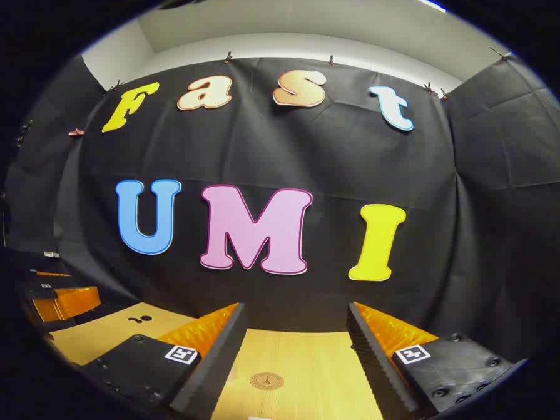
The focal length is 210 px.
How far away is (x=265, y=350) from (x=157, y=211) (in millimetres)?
654

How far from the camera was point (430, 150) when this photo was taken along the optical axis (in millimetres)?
612

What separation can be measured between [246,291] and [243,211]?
1.025ft

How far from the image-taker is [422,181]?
2.009 feet

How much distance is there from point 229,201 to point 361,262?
493 mm

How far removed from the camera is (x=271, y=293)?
0.630m

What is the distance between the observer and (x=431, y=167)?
61.1 cm

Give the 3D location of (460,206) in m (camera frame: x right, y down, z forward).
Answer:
(0.739, -0.028, 0.575)

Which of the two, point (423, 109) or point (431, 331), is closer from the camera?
point (431, 331)

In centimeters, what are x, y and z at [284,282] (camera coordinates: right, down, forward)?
(1.2, 27.3, 62.8)

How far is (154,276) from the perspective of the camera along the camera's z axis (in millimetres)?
631

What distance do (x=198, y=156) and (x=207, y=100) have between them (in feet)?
0.908

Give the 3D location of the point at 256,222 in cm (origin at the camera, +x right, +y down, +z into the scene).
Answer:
(-7.5, 4.4, 62.6)

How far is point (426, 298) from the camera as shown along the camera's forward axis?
0.593 meters

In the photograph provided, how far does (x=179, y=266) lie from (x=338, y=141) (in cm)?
74.8

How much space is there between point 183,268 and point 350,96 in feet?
3.128

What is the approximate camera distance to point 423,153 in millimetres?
613

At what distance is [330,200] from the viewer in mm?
625

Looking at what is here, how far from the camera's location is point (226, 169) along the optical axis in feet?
2.067
